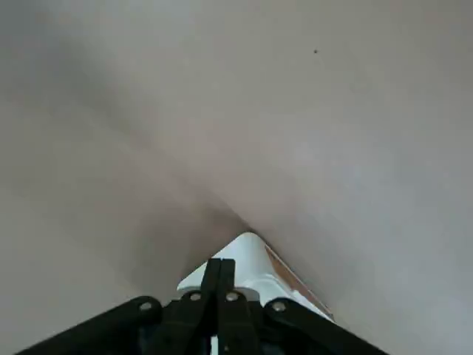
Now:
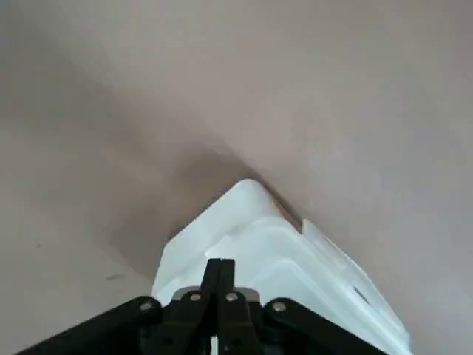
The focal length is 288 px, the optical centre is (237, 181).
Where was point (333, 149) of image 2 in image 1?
[318, 209]
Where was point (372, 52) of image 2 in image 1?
[348, 136]
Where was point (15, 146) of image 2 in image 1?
[65, 205]
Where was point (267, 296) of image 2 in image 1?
hidden
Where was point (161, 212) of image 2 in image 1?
[176, 257]
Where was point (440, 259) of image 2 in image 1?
[414, 300]
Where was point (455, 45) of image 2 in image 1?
[415, 131]
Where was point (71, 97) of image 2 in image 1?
[111, 169]
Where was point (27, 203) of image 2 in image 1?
[69, 248]
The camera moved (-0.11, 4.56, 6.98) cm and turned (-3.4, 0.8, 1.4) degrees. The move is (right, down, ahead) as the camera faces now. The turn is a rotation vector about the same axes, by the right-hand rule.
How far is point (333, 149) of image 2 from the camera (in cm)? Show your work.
Match in image 1: (318, 209)
Lens distortion: small
Corrected for the turn = (318, 209) rotated by (3.4, -0.8, -1.4) degrees = (314, 190)
Disparity in y = 190 - 149 = 41 px
Pixels from centre = 190 - 181 = 9 px
Depth = (focal length * move down - pixels from centre * move ahead) / disparity = (288 * 4.56 - 9 * 6.98) / 41 = (1313.28 - 62.82) / 41 = 1250.46 / 41 = 30.5 cm
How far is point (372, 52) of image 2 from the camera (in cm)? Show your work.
Match in image 1: (348, 136)
Lens distortion: small
Corrected for the turn = (348, 136) rotated by (3.4, -0.8, -1.4) degrees = (343, 116)
Disparity in y = 116 - 52 = 64 px
Pixels from centre = 116 - 181 = -65 px
Depth = (focal length * move down - pixels from centre * move ahead) / disparity = (288 * 4.56 - (-65) * 6.98) / 64 = (1313.28 - (-453.7)) / 64 = 1766.98 / 64 = 27.6 cm
